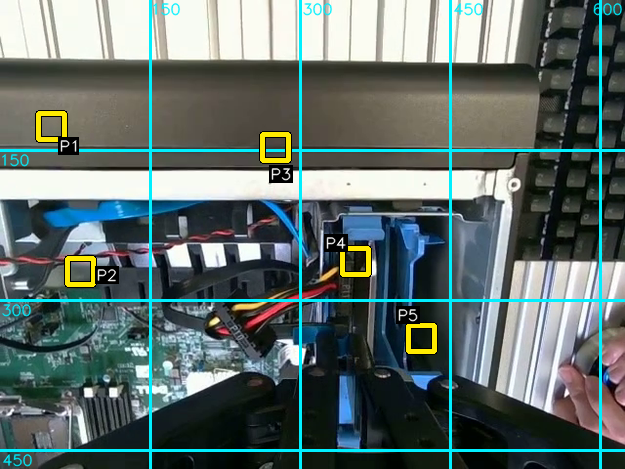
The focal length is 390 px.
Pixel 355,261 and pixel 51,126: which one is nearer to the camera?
pixel 51,126

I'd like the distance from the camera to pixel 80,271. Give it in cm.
31.8

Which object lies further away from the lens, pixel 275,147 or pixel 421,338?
pixel 421,338

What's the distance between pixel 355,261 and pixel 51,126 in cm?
12.6

